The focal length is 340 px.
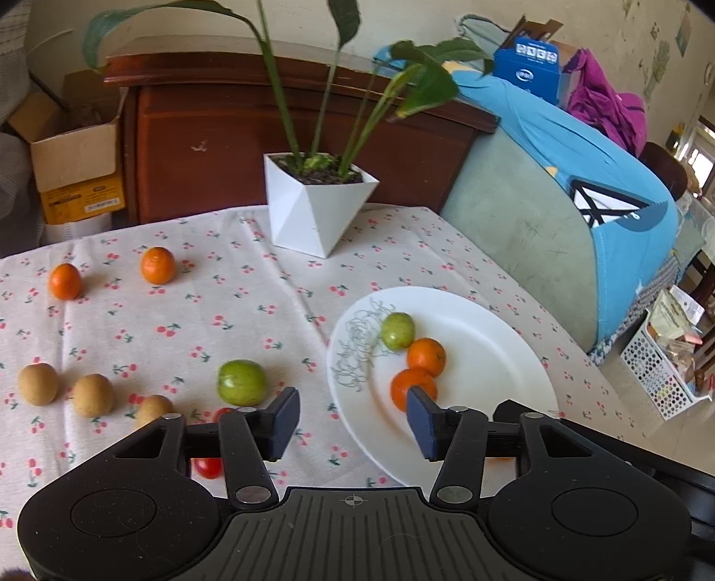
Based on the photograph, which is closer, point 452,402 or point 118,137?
point 452,402

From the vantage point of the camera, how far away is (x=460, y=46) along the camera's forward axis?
0.260 metres

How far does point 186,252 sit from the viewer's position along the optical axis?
0.298 m

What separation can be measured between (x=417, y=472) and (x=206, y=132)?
337mm

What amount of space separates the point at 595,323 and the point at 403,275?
27.2 centimetres

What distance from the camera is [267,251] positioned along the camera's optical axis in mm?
332

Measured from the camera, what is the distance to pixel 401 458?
0.195 m

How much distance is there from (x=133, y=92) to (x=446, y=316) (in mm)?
362

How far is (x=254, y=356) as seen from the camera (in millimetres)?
236

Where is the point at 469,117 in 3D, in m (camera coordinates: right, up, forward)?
(0.152, 0.239, 0.411)

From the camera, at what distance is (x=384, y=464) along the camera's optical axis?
0.186 m

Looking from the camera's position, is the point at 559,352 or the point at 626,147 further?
the point at 626,147

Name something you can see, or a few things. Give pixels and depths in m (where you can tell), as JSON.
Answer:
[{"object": "green fruit", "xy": [397, 330], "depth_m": 0.258}, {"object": "red fruit", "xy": [210, 465]}, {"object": "blue cloth", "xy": [560, 177], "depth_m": 0.381}, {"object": "white geometric pot", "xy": [315, 206], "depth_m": 0.298}, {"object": "white plate", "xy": [492, 343], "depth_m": 0.308}, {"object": "cardboard box", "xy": [73, 154]}]

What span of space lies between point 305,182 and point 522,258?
0.332 m

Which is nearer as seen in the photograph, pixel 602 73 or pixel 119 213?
pixel 119 213

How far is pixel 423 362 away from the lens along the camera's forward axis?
24.1 centimetres

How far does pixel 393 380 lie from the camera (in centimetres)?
22.9

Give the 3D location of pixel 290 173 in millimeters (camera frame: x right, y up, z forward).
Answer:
(-61, 107, 298)
